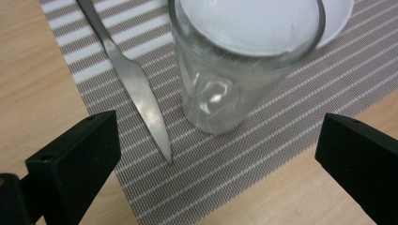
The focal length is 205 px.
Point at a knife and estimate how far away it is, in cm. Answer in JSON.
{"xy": [142, 89], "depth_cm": 18.2}
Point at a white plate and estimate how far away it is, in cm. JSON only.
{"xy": [334, 19], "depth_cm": 20.3}
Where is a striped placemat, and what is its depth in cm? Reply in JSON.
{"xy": [263, 155], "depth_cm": 17.2}
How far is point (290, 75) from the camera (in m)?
0.197
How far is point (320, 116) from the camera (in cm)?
18.5
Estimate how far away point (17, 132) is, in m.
0.170
